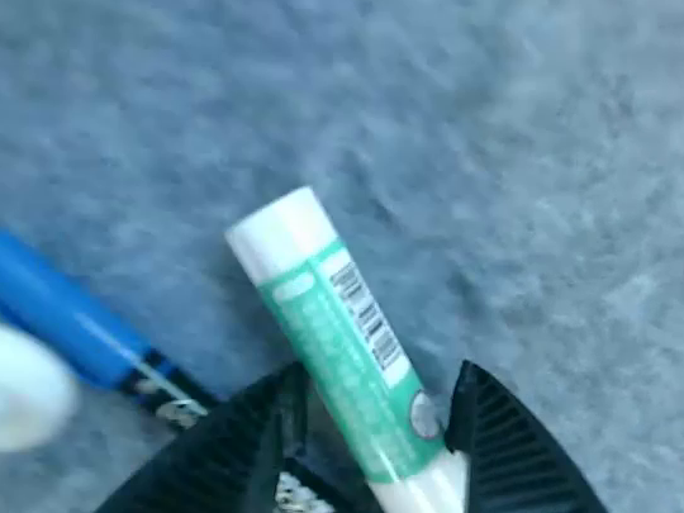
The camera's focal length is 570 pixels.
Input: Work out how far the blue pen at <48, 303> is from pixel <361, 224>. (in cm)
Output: 6
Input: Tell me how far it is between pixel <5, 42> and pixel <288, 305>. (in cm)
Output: 8
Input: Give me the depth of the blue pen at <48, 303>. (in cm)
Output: 11
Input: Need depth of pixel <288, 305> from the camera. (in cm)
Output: 11
